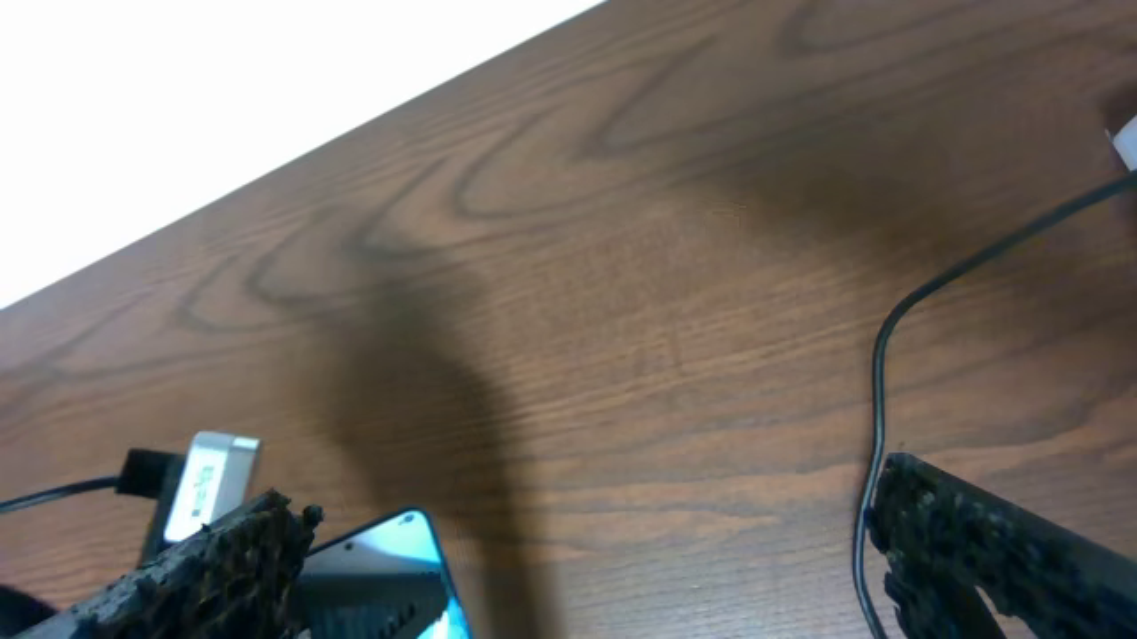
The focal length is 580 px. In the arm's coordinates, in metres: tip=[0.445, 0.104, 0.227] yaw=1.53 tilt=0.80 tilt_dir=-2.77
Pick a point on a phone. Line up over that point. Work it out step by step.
Phone: at (377, 591)
Spot straight below the gripper: (736, 502)
Offset right in the picture ≈ -0.144 m
Offset up in the picture ≈ -0.039 m
Picture right, in the arm's axes = (cos(yaw), sin(yaw)) = (cos(1.53), sin(1.53)) = (0.041, 0.999)
Picture up, in the arm's axes = (-sin(yaw), cos(yaw)) = (-0.999, 0.041)
Move = offset right × picture right + offset up × picture up = -0.144 × (0.041, 0.999) + (-0.039) × (-0.999, 0.041) = (0.033, -0.145) m
New position = tip + move = (0.445, 0.104) + (0.033, -0.145) = (0.478, -0.041) m
Length of the move = √(0.033² + (-0.145)²) = 0.149 m
Lined up to begin with (within 0.02 m)? 0.149 ≥ 0.02, so no
